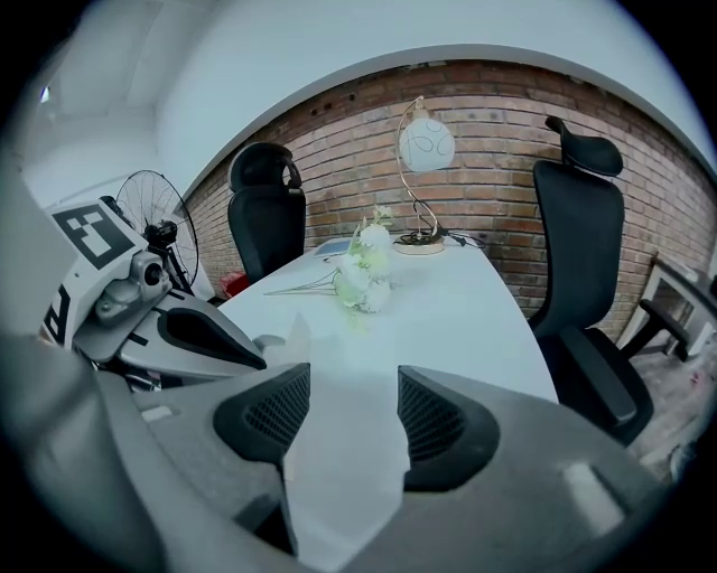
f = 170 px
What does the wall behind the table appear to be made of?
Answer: The wall appears to be made mostly of reddish-brown brick.
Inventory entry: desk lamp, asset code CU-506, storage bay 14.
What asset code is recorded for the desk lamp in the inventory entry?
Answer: The recorded asset code is CU-506.
Estimate the camera's range to the spot seen at (335, 443).
Answer: 4.2 inches.
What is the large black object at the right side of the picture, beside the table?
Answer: It is a black office chair with a headrest.
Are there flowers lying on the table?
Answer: Yes, there are.
Could you estimate how far the point at (472, 294) is from the camera?
Answer: 9.6 inches.
